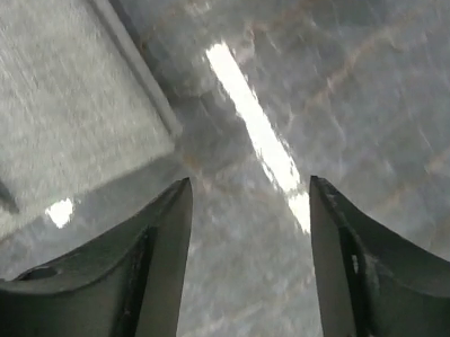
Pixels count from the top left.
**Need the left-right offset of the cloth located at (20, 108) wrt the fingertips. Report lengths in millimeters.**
92 mm left, roughly.

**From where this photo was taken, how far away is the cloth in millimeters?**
Estimated at 176 mm.

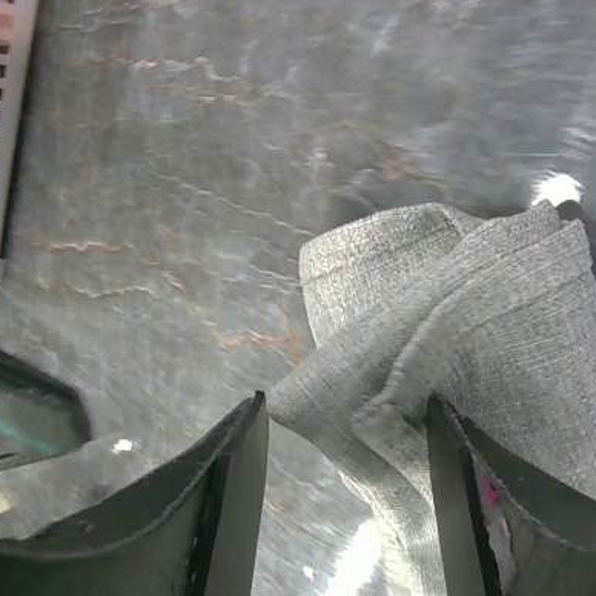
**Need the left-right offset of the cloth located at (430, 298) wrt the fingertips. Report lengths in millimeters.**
21 mm right, roughly.

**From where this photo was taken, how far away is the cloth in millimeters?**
Estimated at 147 mm.

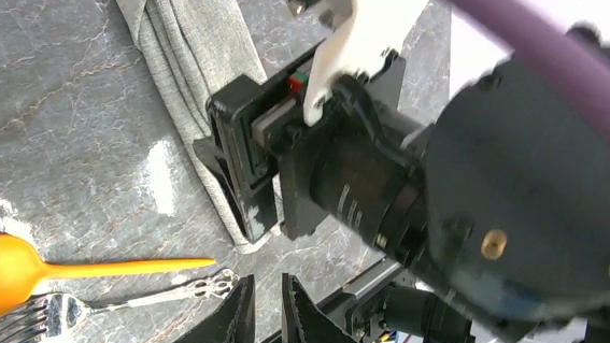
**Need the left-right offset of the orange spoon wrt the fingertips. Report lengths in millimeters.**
136 mm left, roughly.

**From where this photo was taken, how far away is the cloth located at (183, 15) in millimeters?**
Estimated at 265 mm.

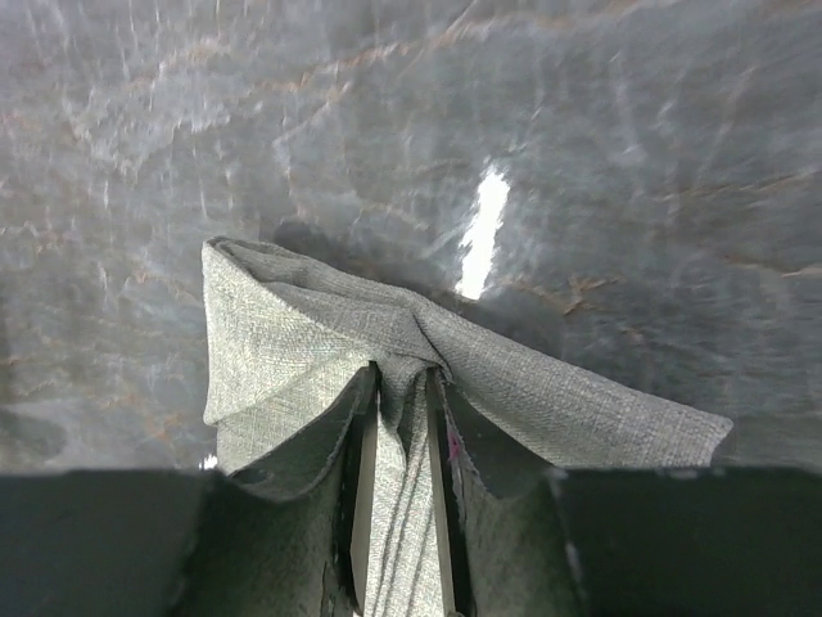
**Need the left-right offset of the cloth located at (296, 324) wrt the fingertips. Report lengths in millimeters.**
34 mm left, roughly.

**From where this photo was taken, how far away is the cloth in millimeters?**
Estimated at 160 mm.

